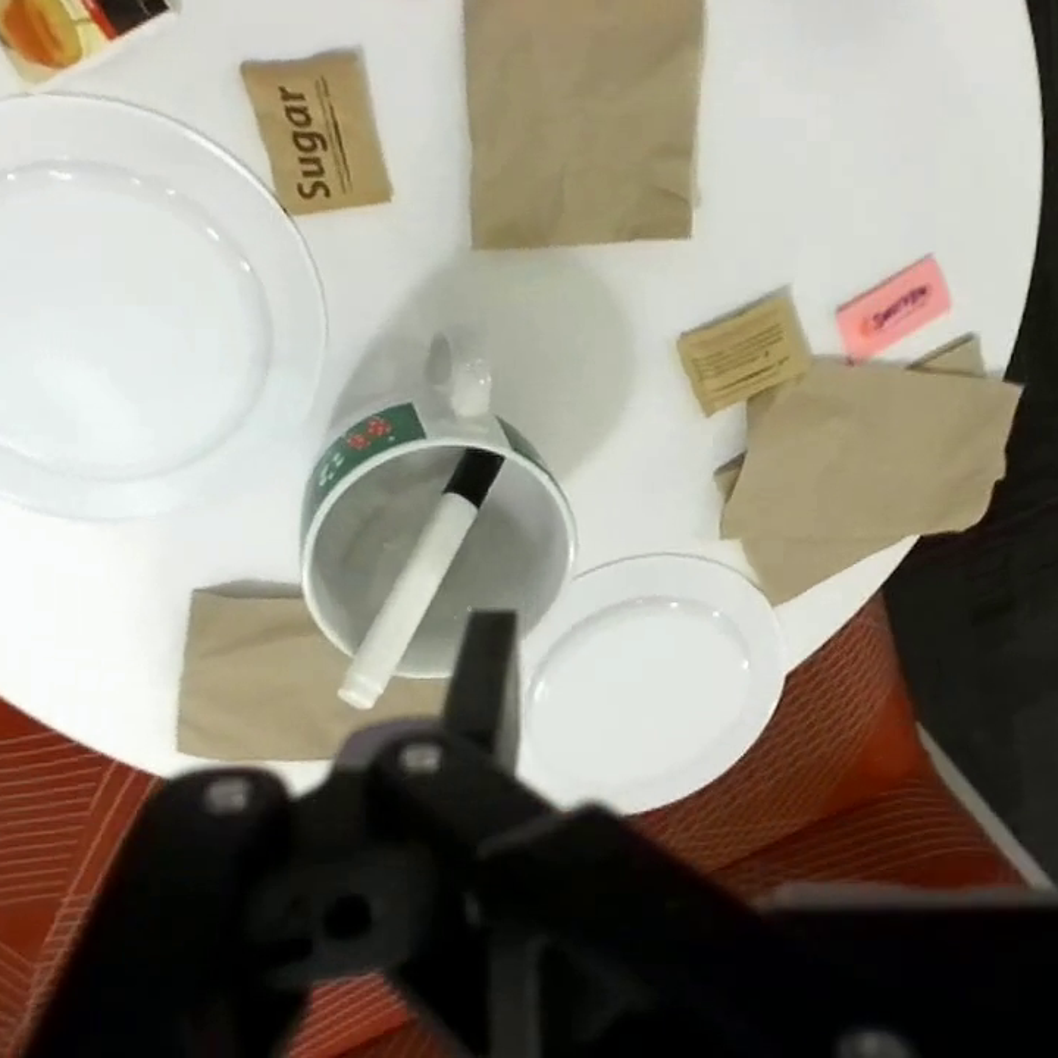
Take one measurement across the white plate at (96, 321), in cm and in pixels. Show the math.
True size ≈ 18.6 cm
Opposite edges: (67, 514), (115, 103)
Size in the image = √((115 − 67)² + (514 − 103)²) = 414 px
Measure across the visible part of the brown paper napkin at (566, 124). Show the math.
True size ≈ 10.4 cm
Opposite edges: (469, 124), (695, 124)
Size in the image = 695 − 469 = 226 px
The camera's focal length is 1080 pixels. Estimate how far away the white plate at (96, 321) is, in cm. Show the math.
Distance = focal length × true size ÷ size in the image = 1080 × 18.6 ÷ 414 = 48.5 cm
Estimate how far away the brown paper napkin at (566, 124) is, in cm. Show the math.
Distance = focal length × true size ÷ size in the image = 1080 × 10.4 ÷ 226 = 49.7 cm
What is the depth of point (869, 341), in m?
0.578
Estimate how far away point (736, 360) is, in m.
0.559
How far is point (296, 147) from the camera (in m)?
0.454
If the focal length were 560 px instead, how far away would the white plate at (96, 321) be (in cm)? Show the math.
Distance = focal length × true size ÷ size in the image = 560 × 18.6 ÷ 414 = 25.2 cm
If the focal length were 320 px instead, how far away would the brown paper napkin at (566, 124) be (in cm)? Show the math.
Distance = focal length × true size ÷ size in the image = 320 × 10.4 ÷ 226 = 14.7 cm
